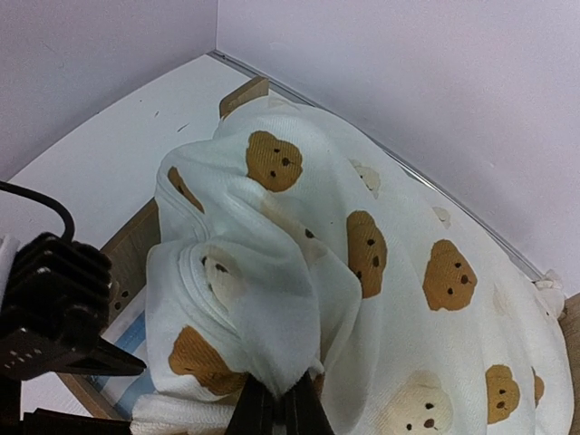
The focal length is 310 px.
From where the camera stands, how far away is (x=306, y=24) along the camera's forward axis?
477 millimetres

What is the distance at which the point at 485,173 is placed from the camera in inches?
17.57

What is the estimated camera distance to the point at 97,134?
44.9 cm

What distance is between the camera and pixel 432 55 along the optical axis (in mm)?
384

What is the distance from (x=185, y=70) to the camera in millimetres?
567

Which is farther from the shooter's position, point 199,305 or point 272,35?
point 272,35

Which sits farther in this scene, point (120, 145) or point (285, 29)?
point (285, 29)

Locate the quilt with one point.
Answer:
(390, 236)

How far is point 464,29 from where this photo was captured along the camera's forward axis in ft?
1.068

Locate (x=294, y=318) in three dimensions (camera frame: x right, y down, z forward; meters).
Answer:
(0.003, 0.031, 0.094)

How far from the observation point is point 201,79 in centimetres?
55.6

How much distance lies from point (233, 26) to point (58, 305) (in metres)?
0.666

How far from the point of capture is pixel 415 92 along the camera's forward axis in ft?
1.455

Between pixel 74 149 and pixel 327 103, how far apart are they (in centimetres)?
46.5

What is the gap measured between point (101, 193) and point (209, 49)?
0.441 metres

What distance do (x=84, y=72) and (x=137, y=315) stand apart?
0.428 meters

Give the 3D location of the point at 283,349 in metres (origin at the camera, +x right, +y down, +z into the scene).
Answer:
(0.000, 0.038, 0.084)

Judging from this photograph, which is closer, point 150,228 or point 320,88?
point 150,228
